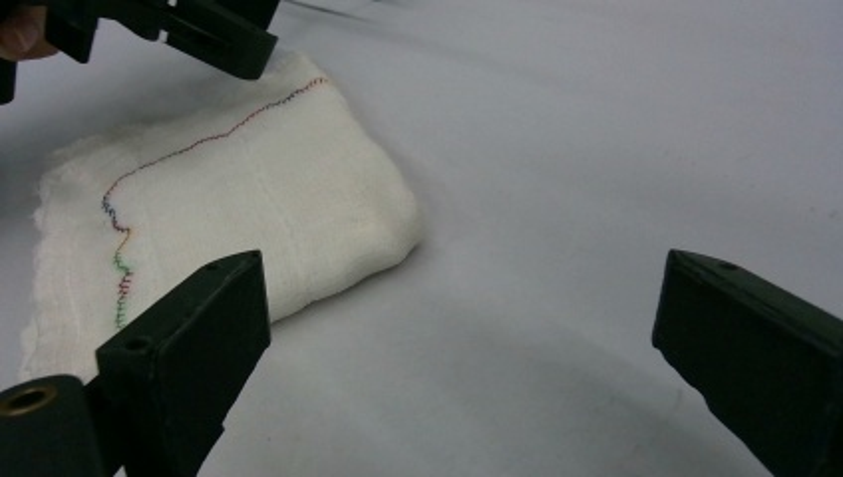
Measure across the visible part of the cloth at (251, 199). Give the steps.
Physical size ≈ 16.0 cm
Edges: (34, 290), (379, 147)
Apparent size = √((379 - 34)² + (290 - 147)²) = 373 px
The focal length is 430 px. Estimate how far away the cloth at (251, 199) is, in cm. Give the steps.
Depth = focal length · physical size / apparent size = 430 · 16.0 / 373 = 18.4 cm
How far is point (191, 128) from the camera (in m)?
0.233
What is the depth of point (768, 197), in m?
0.143
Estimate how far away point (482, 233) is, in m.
0.157
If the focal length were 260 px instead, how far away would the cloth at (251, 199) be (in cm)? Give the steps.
Depth = focal length · physical size / apparent size = 260 · 16.0 / 373 = 11.2 cm
